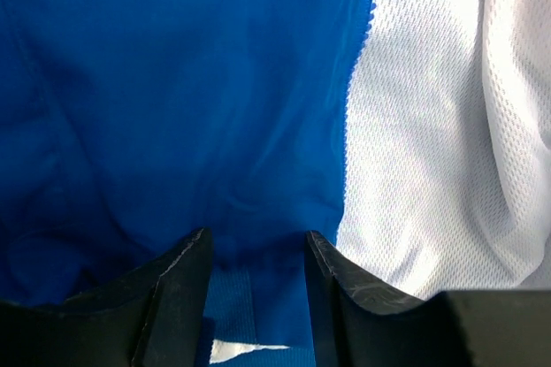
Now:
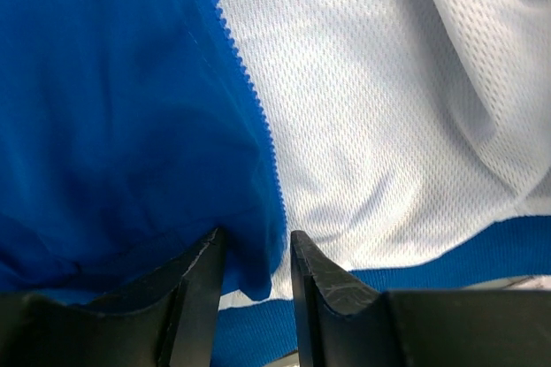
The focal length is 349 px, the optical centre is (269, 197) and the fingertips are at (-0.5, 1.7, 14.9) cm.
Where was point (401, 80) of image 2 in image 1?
[443, 176]
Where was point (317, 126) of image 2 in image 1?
[378, 199]
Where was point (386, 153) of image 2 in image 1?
[419, 229]
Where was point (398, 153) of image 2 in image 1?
[427, 231]
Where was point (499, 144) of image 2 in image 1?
[512, 238]
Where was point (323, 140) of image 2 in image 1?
[378, 210]
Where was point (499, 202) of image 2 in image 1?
[500, 283]
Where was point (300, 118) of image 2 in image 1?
[368, 191]
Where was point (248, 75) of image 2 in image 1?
[346, 150]
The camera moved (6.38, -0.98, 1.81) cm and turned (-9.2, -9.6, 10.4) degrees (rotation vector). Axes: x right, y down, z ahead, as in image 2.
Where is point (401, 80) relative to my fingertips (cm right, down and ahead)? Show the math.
Same point in image 1: (443, 176)
Lens distortion: small
Without the rotation = (443, 176) rotated by (9.2, 9.6, -10.4) degrees = (517, 72)
Parallax in x = 517 − 401 = 116 px
Pixels from centre = 517 − 269 = 248 px
Depth = (focal length × move right − pixels from centre × move ahead) ÷ parallax = (349 × 6.38 − 248 × 1.81) ÷ 116 = (2226.62 − 448.88) ÷ 116 = 1777.74 ÷ 116 = 15.3 cm
Right of the camera = (x − centre x) × depth ÷ focal length = (401 − 269) × 15.3 ÷ 349 = 5.8 cm
Down from the camera = (y − centre y) × depth ÷ focal length = (80 − 197) × 15.3 ÷ 349 = -5.1 cm
From the fingertips = (right, down, depth) − fingertips = (5.8, -5.1, 15.3) − (-0.5, 1.7, 14.9) = (6.3, -6.8, 0.4) cm
Between the fingers? no
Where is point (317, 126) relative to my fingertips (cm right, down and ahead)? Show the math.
Same point in image 1: (378, 199)
Lens distortion: small
Without the rotation = (378, 199) rotated by (9.2, 9.6, -10.4) degrees = (442, 114)
Parallax in x = 442 − 317 = 125 px
Pixels from centre = 442 − 269 = 173 px
Depth = (focal length × move right − pixels from centre × move ahead) ÷ parallax = (349 × 6.38 − 173 × 1.81) ÷ 125 = (2226.62 − 313.13) ÷ 125 = 1913.49 ÷ 125 = 15.3 cm
Right of the camera = (x − centre x) × depth ÷ focal length = (317 − 269) × 15.3 ÷ 349 = 2.1 cm
Down from the camera = (y − centre y) × depth ÷ focal length = (126 − 197) × 15.3 ÷ 349 = -3.1 cm
From the fingertips = (right, down, depth) − fingertips = (2.1, -3.1, 15.3) − (-0.5, 1.7, 14.9) = (2.6, -4.8, 0.4) cm
Between the fingers? no
